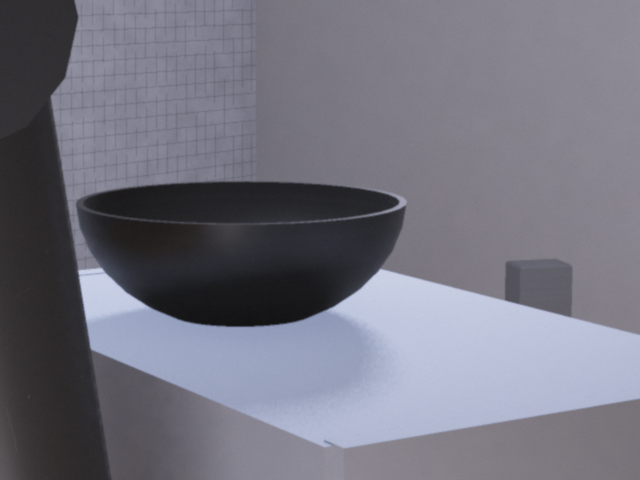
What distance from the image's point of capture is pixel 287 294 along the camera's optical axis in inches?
28.52

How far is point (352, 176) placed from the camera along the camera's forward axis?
4397mm

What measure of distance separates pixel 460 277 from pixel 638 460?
361.1 centimetres

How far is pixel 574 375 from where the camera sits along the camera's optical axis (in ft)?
2.177

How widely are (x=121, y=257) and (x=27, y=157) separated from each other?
8.69 inches

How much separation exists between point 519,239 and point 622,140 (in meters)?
0.352

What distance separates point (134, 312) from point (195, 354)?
90 mm

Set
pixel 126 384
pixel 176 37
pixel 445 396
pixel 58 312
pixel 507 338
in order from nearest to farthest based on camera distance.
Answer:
pixel 58 312 → pixel 445 396 → pixel 126 384 → pixel 507 338 → pixel 176 37

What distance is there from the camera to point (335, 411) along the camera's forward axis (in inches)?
24.01

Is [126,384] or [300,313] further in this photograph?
[300,313]

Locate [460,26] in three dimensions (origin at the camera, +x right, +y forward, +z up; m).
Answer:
(0.321, 4.152, 0.488)

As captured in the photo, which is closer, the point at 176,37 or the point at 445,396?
the point at 445,396

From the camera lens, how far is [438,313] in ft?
2.557

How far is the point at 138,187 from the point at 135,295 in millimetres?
83

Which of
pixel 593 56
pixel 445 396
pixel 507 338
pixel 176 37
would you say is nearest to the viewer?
pixel 445 396

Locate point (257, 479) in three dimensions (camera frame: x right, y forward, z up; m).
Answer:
(-0.021, 0.603, -0.080)

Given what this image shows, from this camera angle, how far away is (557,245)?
159.89 inches

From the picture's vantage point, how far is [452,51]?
417.4 centimetres

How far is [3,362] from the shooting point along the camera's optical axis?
1.678ft

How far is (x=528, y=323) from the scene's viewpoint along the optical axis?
75.8cm

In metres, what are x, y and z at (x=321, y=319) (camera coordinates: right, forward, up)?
(0.001, 0.766, -0.034)

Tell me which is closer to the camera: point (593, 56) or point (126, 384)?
point (126, 384)

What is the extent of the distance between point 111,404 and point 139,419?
0.93 inches
